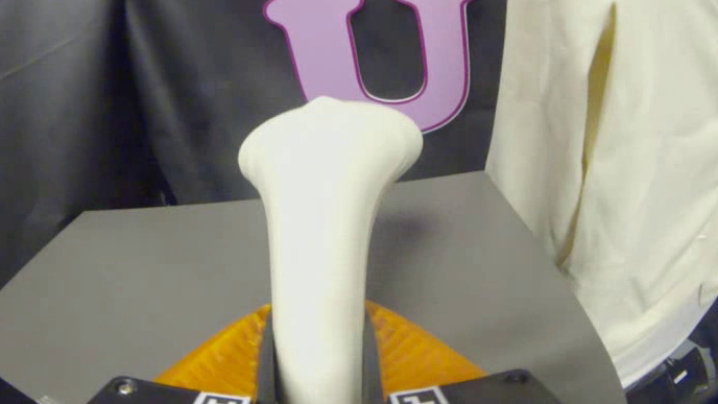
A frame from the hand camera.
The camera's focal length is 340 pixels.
Between the surface at (601, 152) and the surface at (355, 61), the one closer to the camera is the surface at (601, 152).
The surface at (205, 286) sits 26 cm from the camera.
The camera is separated from the surface at (443, 304) by 21 cm.
From where the picture was taken, the surface at (451, 143) is about 55 cm away.
The surface at (144, 288) has a depth from the camera of 25 cm.
The surface at (62, 143) sits 40 cm from the camera.
